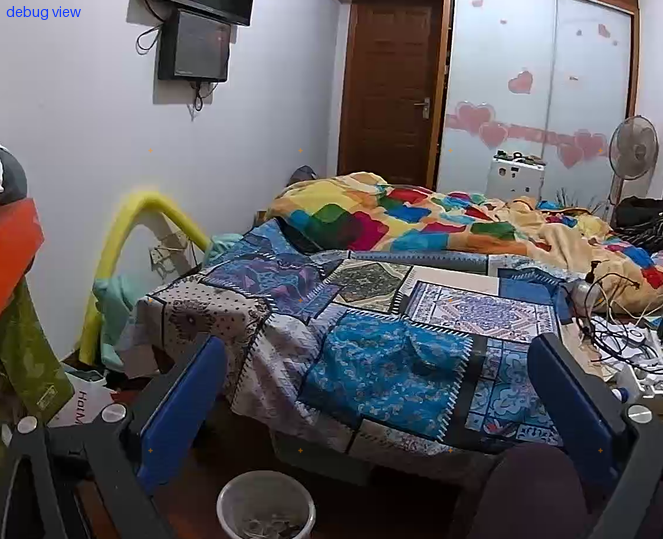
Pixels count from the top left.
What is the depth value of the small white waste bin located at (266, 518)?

Looks like 0.67m.

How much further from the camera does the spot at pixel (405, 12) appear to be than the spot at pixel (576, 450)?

Around 2.44m, I think.

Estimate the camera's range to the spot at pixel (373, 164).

Looks like 3.19m.

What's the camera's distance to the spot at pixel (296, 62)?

I'd say 2.24m.

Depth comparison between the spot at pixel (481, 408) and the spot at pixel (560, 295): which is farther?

The spot at pixel (560, 295) is the farther one.

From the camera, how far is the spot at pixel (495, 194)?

I'd estimate 2.06m.

